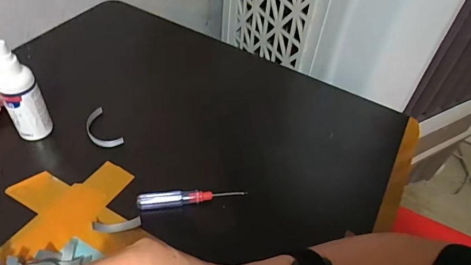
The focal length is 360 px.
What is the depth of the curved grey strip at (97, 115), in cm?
46.9
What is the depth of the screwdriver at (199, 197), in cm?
40.8
